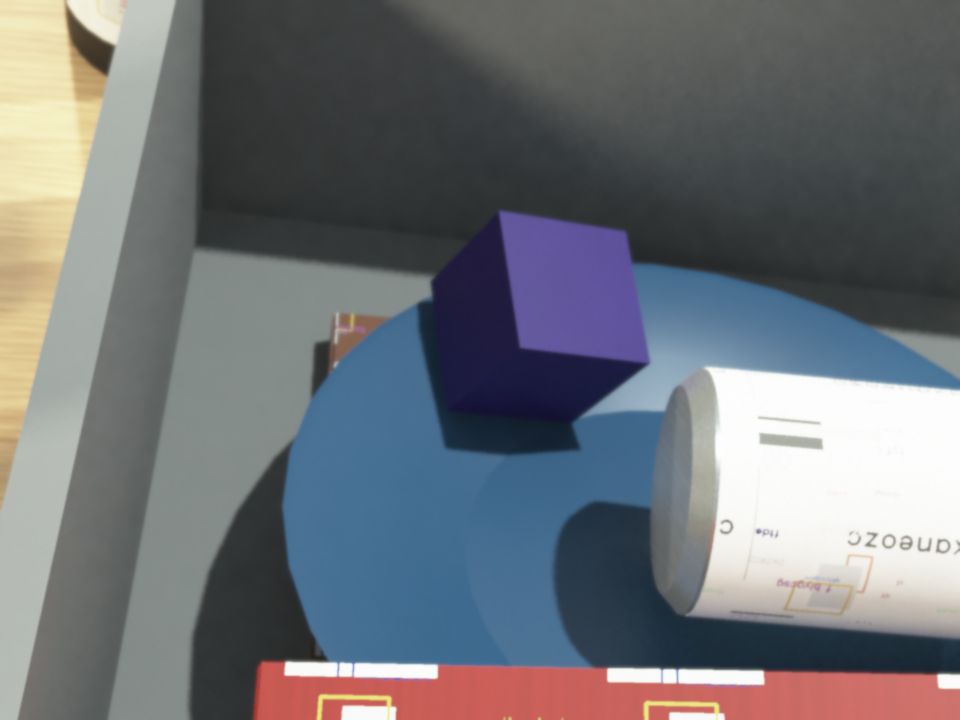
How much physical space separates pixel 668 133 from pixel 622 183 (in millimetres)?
22

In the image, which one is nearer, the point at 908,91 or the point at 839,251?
the point at 908,91

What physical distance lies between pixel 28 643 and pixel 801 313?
25.3 centimetres

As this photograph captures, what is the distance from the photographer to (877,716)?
0.273 metres

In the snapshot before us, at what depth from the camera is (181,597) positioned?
1.297ft

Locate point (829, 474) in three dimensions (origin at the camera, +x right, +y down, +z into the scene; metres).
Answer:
(0.070, 0.023, 0.332)

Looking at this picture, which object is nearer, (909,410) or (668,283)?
(909,410)

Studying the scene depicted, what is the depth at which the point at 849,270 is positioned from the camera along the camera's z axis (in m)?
0.480

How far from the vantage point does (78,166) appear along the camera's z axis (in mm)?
476

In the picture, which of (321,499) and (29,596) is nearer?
(29,596)

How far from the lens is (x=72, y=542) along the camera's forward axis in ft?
0.940

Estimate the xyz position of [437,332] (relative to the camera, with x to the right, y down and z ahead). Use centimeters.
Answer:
(-1.0, -0.7, 40.9)

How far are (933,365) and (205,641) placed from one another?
0.201 meters

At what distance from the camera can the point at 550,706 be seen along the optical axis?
277 millimetres

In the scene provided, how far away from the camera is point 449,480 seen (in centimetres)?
39.0

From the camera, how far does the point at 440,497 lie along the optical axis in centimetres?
38.5

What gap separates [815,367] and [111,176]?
0.203 metres

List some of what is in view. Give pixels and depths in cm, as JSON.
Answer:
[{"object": "block", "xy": [537, 319], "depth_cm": 37.9}]
